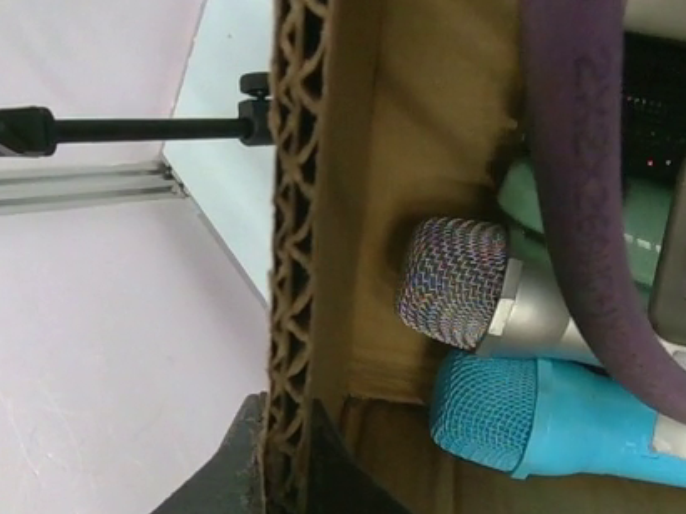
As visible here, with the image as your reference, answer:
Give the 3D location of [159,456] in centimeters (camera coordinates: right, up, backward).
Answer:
(-15.2, -16.5, -57.4)

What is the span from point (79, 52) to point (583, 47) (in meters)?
0.649

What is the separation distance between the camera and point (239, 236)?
0.690 m

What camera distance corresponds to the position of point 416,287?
0.193 m

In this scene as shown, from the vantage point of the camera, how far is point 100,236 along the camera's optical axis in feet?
2.402

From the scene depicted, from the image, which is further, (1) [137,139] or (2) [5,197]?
(2) [5,197]

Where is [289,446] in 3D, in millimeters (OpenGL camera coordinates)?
(-8, -29, -108)

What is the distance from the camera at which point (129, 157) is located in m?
0.777

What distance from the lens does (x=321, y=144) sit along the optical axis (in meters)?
0.100

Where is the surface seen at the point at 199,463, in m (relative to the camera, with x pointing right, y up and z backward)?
(-0.121, -0.173, -0.586)

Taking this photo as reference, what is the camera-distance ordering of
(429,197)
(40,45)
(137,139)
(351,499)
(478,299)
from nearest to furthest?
(351,499), (478,299), (429,197), (137,139), (40,45)

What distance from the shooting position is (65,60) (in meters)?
0.651

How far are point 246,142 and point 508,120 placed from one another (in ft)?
0.644

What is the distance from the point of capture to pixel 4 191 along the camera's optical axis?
690 millimetres

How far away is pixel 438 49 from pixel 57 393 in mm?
491

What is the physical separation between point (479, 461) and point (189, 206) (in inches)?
25.90

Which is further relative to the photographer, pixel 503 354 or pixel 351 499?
pixel 503 354

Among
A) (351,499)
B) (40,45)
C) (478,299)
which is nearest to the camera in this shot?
(351,499)

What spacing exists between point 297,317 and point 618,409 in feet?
0.387

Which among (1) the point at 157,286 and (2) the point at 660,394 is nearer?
(2) the point at 660,394

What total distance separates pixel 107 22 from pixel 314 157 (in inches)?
24.45

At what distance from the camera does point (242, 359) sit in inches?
27.24

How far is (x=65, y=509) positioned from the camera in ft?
1.660
